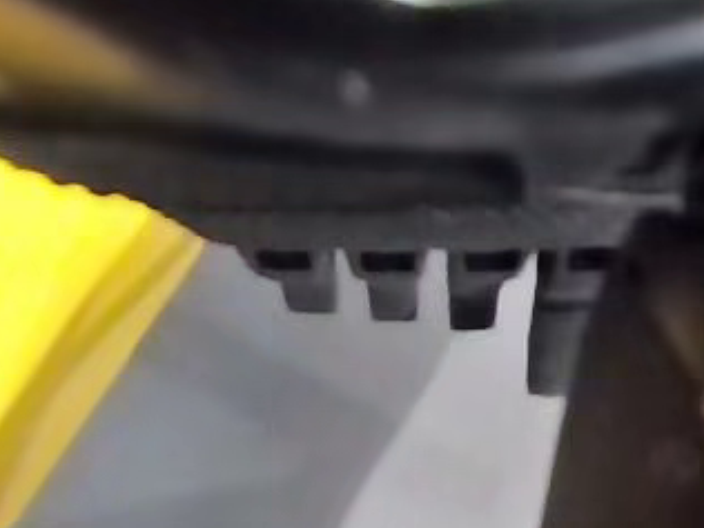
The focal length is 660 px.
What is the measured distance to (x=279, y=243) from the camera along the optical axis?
0.265ft

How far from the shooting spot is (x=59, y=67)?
0.056 meters

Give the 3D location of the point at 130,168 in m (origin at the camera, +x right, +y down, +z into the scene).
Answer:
(-0.019, -0.008, 0.063)

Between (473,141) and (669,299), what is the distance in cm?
1.9

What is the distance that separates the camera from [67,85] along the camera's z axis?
0.185ft

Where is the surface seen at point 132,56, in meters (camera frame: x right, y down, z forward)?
(-0.015, -0.014, 0.053)

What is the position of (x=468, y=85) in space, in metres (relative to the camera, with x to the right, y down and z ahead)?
(0.009, -0.013, 0.049)

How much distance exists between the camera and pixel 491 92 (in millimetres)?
49

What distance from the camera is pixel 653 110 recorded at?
0.048 meters

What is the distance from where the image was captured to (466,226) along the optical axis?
70 millimetres

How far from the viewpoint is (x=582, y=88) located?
48 millimetres

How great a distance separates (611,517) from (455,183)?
32mm

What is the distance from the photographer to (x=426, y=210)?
2.60 inches

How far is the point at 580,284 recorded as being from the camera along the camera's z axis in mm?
97
